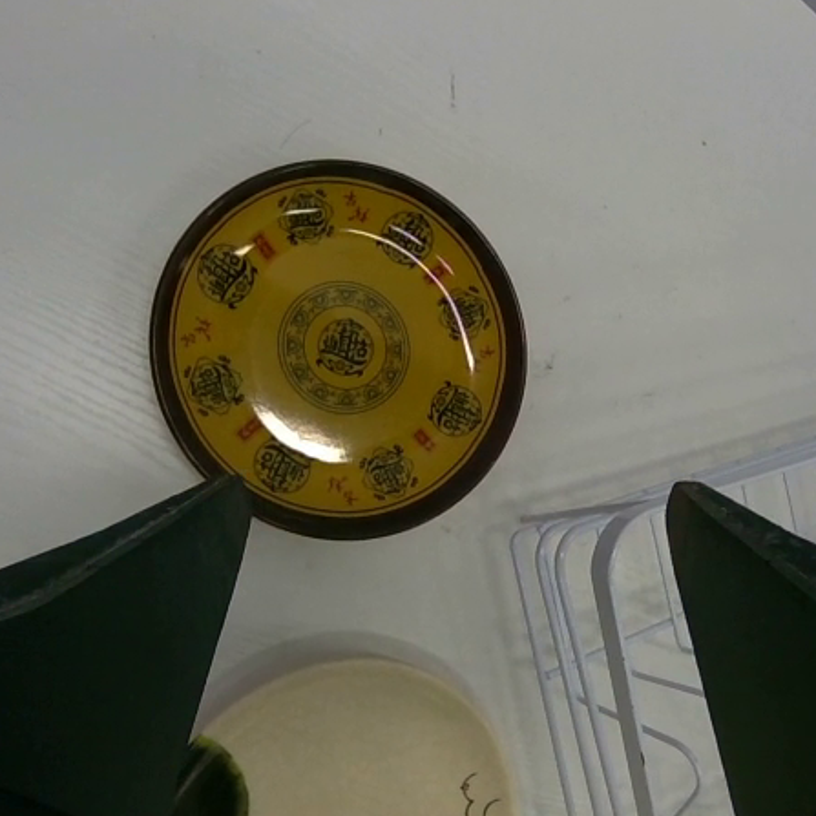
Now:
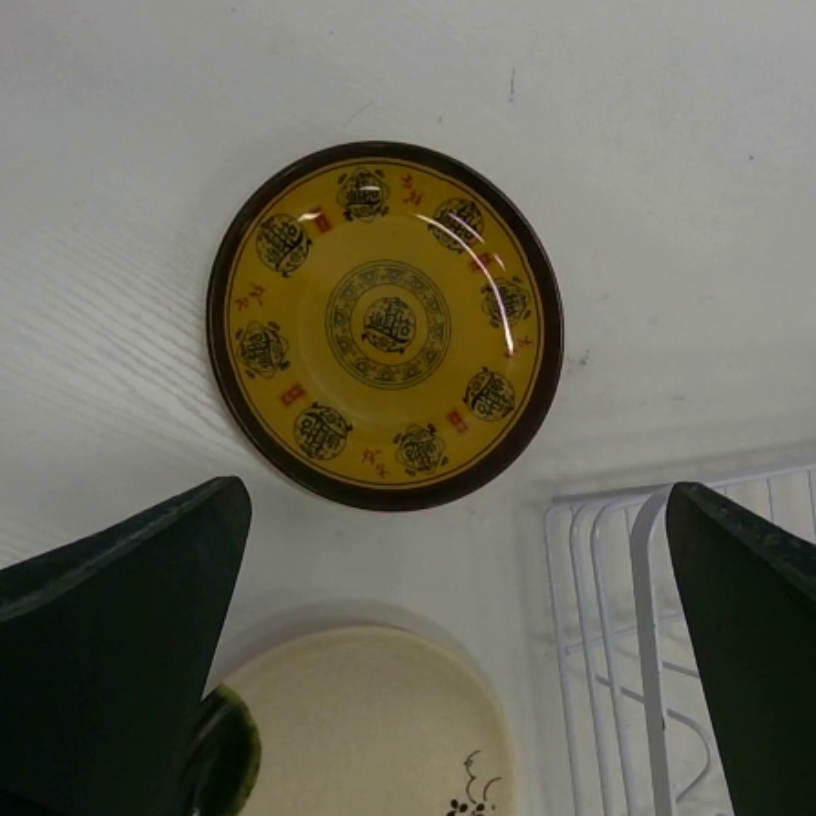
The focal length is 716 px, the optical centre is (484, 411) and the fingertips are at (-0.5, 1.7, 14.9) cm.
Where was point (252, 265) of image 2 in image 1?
[195, 300]
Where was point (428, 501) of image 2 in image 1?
[399, 524]
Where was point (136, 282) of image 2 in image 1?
[74, 327]
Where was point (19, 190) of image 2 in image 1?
out of view
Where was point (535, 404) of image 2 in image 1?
[502, 415]
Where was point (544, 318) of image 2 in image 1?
[505, 326]
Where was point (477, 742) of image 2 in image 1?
[472, 764]
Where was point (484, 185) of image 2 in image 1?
[430, 195]
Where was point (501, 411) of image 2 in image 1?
[468, 425]
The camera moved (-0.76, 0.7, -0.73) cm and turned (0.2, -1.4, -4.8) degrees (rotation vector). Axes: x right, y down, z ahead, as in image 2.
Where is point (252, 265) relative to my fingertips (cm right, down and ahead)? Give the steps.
Match in image 1: (195, 300)
Lens distortion: small
With the camera's turn undone = (195, 300) rotated by (-0.2, 1.4, 4.8) degrees = (225, 281)
Parallax in x = 225 − 252 = -27 px
Pixels from centre = 225 − 484 = -259 px
Depth = (focal length × move right − pixels from centre × move ahead) ÷ parallax = (716 × (-0.76) − (-259) × (-0.73)) ÷ (-27) = (-544.16 − 189.07) ÷ (-27) = -733.23 ÷ (-27) = 27.2 cm
Right of the camera = (x − centre x) × depth ÷ focal length = (252 − 484) × 27.2 ÷ 716 = -8.8 cm
Down from the camera = (y − centre y) × depth ÷ focal length = (265 − 411) × 27.2 ÷ 716 = -5.5 cm
Offset = (right, down, depth) − fingertips = (-8.8, -5.5, 27.2) − (-0.5, 1.7, 14.9) = (-8.3, -7.2, 12.3) cm
Is that point where the fingertips would close? no
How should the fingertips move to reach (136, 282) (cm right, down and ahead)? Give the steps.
Match in image 1: (74, 327)
Lens distortion: small
With the camera's turn undone = (74, 327) rotated by (-0.2, 1.4, 4.8) degrees = (105, 298)
Parallax in x = 105 − 136 = -31 px
Pixels from centre = 105 − 484 = -379 px
Depth = (focal length × move right − pixels from centre × move ahead) ÷ parallax = (716 × (-0.76) − (-379) × (-0.73)) ÷ (-31) = (-544.16 − 276.67) ÷ (-31) = -820.83 ÷ (-31) = 26.5 cm
Right of the camera ≈ -13.0 cm
Down from the camera ≈ -4.9 cm
Offset = (right, down, depth) − fingertips = (-13.0, -4.9, 26.5) − (-0.5, 1.7, 14.9) = (-12.5, -6.6, 11.6) cm
Is that point where the fingertips would close? no
